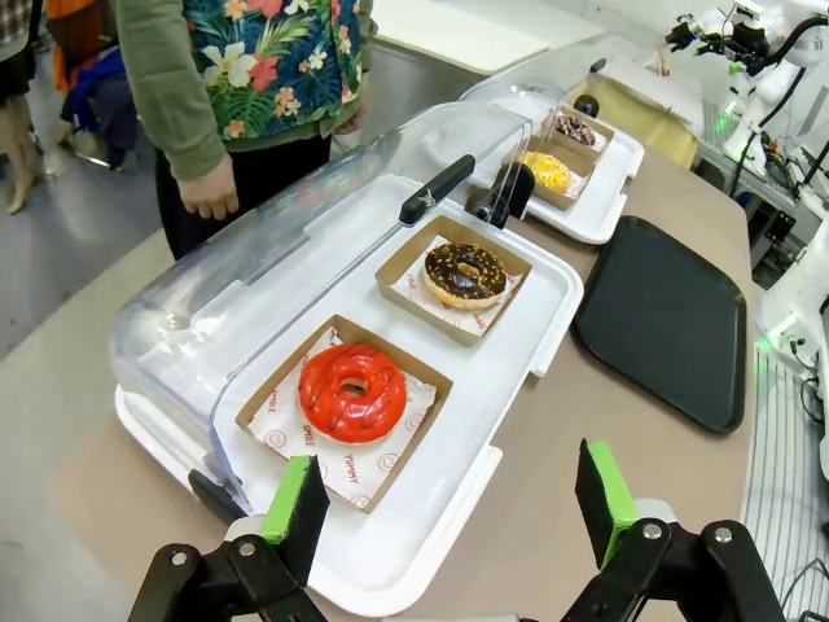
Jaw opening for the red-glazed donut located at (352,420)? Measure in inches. 3.6 inches or so.
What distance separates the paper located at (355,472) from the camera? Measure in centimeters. The camera is 37.6 centimeters from the paper located at (355,472).
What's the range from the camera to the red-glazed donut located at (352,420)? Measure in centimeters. Looks like 37.3 centimeters.
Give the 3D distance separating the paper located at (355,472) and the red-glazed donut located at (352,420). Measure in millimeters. About 46 millimeters.
